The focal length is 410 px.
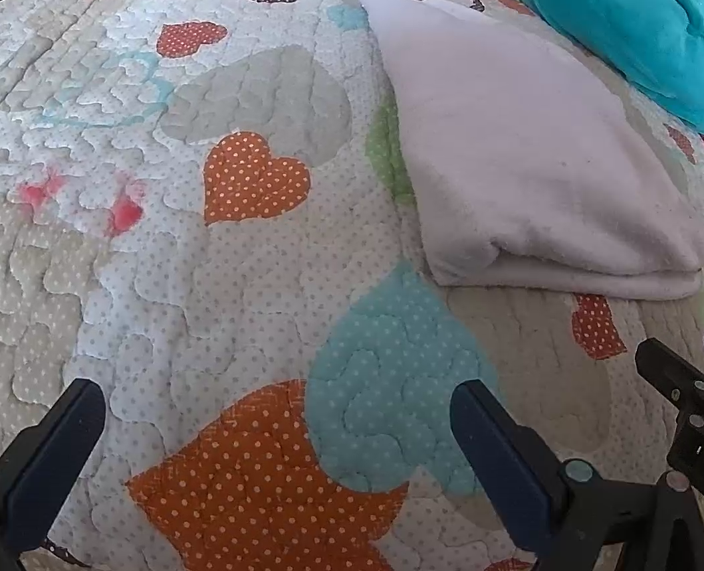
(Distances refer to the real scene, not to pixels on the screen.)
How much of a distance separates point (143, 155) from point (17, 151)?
8.3 cm

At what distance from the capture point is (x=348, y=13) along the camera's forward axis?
30.0cm

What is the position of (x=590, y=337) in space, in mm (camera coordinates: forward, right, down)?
(180, 122, 27)

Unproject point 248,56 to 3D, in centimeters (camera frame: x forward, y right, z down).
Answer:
(24.5, -6.7, -15.9)

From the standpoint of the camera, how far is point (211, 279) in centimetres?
15.7

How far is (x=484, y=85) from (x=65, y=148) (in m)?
0.228

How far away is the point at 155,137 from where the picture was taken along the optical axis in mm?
192

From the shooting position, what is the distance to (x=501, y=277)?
0.570 ft

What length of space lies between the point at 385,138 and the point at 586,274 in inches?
5.15

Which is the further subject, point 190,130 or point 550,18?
point 550,18

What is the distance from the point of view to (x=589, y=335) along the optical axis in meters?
0.180

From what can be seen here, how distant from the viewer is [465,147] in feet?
0.532

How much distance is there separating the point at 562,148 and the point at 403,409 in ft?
0.477

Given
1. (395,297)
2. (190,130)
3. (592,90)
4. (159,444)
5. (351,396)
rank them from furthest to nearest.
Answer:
(592,90) > (190,130) > (395,297) > (351,396) > (159,444)

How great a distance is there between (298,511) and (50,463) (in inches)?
3.36

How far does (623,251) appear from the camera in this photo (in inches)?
7.14

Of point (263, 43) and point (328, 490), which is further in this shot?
point (263, 43)

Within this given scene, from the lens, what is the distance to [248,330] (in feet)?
0.490

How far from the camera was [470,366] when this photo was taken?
16.0 cm

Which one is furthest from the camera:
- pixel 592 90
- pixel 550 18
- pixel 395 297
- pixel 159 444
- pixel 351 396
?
pixel 550 18

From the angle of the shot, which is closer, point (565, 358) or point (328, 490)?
point (328, 490)

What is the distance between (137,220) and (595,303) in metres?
0.232

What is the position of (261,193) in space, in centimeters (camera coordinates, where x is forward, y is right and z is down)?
(18.5, -4.2, -4.3)
